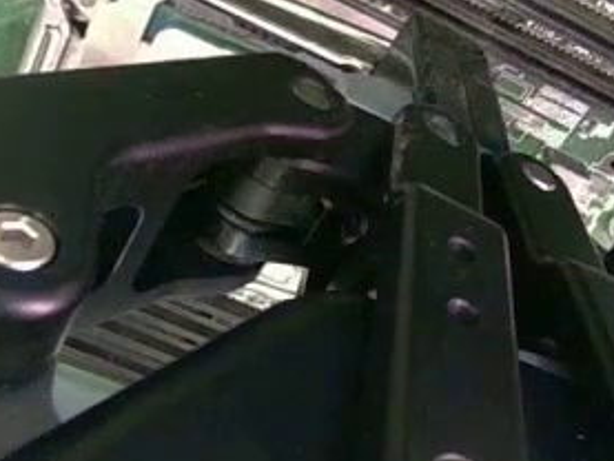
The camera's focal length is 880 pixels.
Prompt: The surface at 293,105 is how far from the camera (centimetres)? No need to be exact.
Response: approximately 11 centimetres

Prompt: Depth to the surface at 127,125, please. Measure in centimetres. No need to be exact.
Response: approximately 9 centimetres

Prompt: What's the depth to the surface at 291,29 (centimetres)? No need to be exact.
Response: approximately 17 centimetres

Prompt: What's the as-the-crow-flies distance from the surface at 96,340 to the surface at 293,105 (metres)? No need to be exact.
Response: approximately 0.14 metres

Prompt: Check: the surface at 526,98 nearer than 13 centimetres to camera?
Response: no

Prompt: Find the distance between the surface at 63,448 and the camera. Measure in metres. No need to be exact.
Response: approximately 0.06 metres

